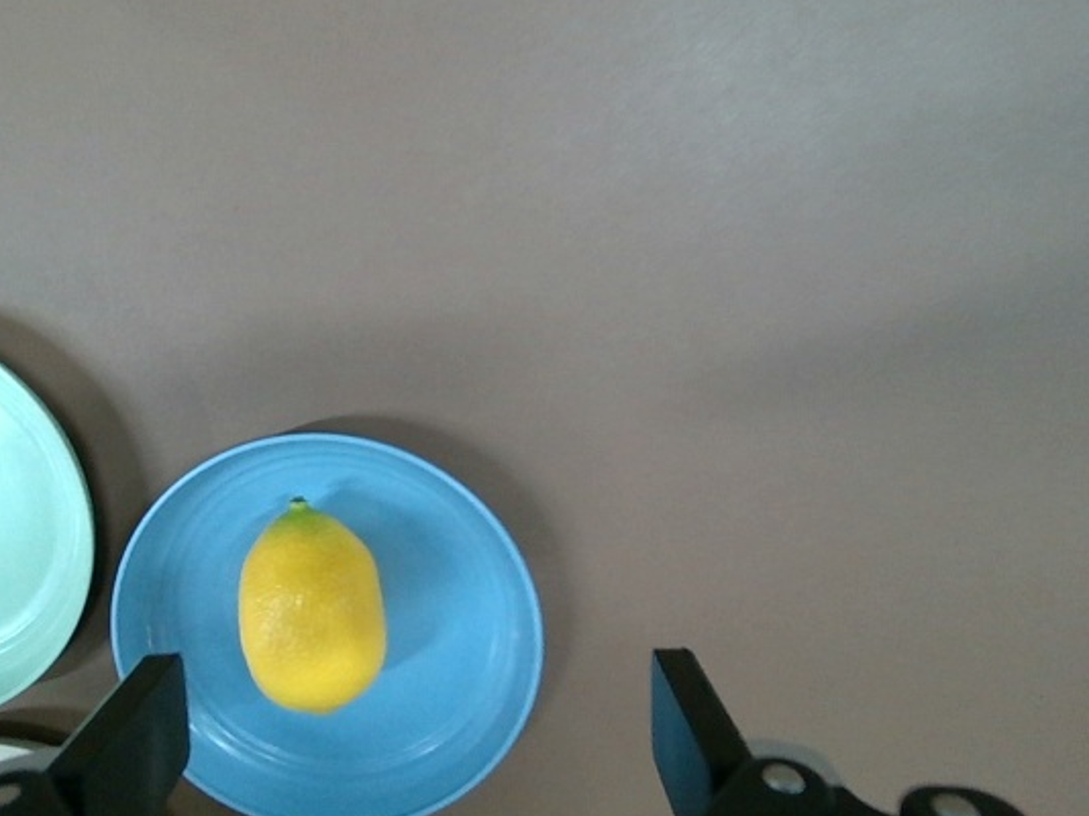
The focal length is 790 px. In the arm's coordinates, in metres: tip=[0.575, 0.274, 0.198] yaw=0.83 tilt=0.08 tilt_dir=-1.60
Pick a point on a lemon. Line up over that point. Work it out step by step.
Lemon: pixel (313, 631)
Going straight down, the gripper lands at: (471, 433)
Offset right in the image ~ -0.060 m
Offset up in the image ~ -0.063 m
Image right, in the arm's axes = (cos(yaw), sin(yaw)) = (cos(0.83), sin(0.83)) = (0.675, 0.738)
Image up, in the arm's axes = (-sin(yaw), cos(yaw)) = (-0.738, 0.675)
Move = offset right * image right + offset up * image up = -0.060 * (0.675, 0.738) + (-0.063) * (-0.738, 0.675) = (0.006, -0.087) m
New position = tip + move = (0.575, 0.274) + (0.006, -0.087) = (0.581, 0.187) m
Distance to move = sqrt(0.006**2 + (-0.087)**2) = 0.087 m
Lined up to begin with (within 0.02 m)? 0.087 >= 0.02, so no
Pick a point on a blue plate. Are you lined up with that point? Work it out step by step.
Blue plate: pixel (376, 763)
Going straight down, the gripper lands at: (471, 433)
Offset right in the image ~ -0.047 m
Offset up in the image ~ -0.157 m
Image right, in the arm's axes = (cos(yaw), sin(yaw)) = (cos(0.83), sin(0.83)) = (0.675, 0.738)
Image up, in the arm's axes = (-sin(yaw), cos(yaw)) = (-0.738, 0.675)
Move = offset right * image right + offset up * image up = -0.047 * (0.675, 0.738) + (-0.157) * (-0.738, 0.675) = (0.084, -0.141) m
New position = tip + move = (0.575, 0.274) + (0.084, -0.141) = (0.659, 0.133) m
Distance to move = sqrt(0.084**2 + (-0.141)**2) = 0.164 m
Lined up (within 0.02 m)? 0.164 >= 0.02, so no
